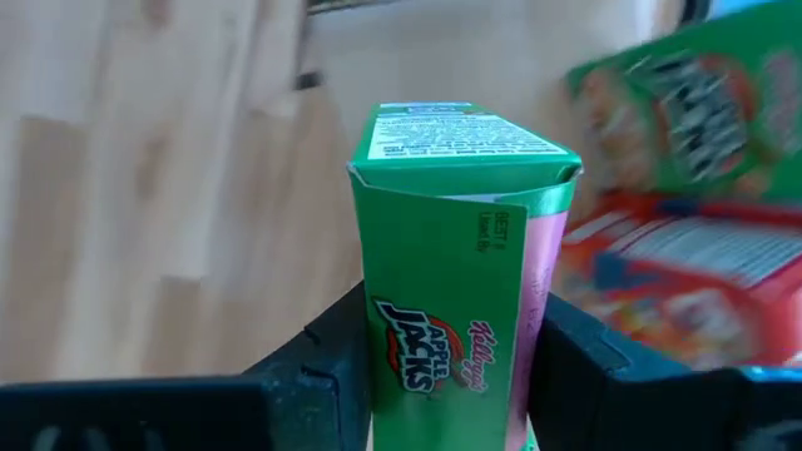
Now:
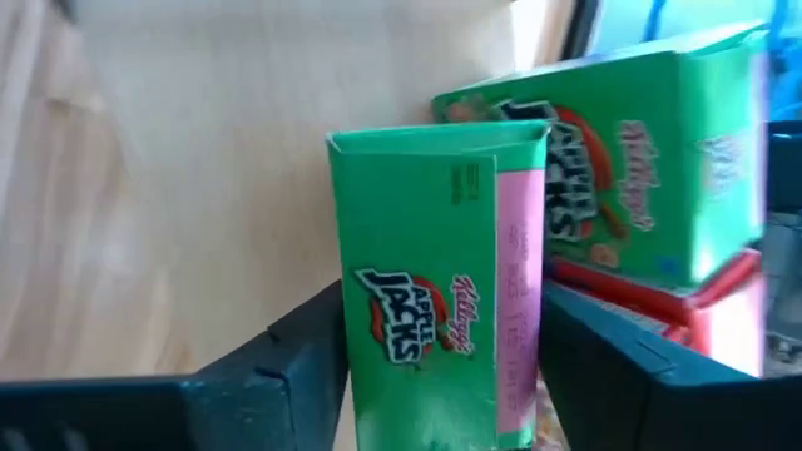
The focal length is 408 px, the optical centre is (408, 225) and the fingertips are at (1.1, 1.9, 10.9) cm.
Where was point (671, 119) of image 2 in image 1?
out of view
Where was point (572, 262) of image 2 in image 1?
[709, 201]
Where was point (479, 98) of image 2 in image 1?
[613, 65]
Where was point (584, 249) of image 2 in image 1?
[728, 183]
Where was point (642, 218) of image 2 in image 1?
[794, 139]
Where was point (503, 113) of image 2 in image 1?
[641, 69]
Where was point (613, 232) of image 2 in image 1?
[762, 157]
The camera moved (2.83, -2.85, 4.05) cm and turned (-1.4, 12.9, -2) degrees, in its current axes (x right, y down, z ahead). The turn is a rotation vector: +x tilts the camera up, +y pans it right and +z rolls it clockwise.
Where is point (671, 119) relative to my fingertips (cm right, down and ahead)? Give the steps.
Same point in image 1: out of view, so can't triangulate
Estimated depth ≈ 11.1 cm
Right of the camera = (x - centre x) · depth / focal length = (671 - 408) · 11.1 / 408 = 7.2 cm
Down from the camera = (y - centre y) · depth / focal length = (119 - 225) · 11.1 / 408 = -2.9 cm
From the fingertips = (right, down, depth) - fingertips = (7.2, -2.9, 11.1) - (1.1, 1.9, 10.9) = (6.1, -4.8, 0.2) cm
Between the fingers? no
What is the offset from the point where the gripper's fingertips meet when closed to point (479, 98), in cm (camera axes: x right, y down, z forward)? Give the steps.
Same point in image 1: (613, 65)
Lens distortion: small, but there's too little parallax to triangulate reliably
Estimated depth ≈ 17.3 cm
Right of the camera = (x - centre x) · depth / focal length = (479 - 408) · 17.3 / 408 = 3.0 cm
Down from the camera = (y - centre y) · depth / focal length = (98 - 225) · 17.3 / 408 = -5.4 cm
From the fingertips = (right, down, depth) - fingertips = (3.0, -5.4, 17.3) - (1.1, 1.9, 10.9) = (1.9, -7.3, 6.4) cm
Between the fingers? no
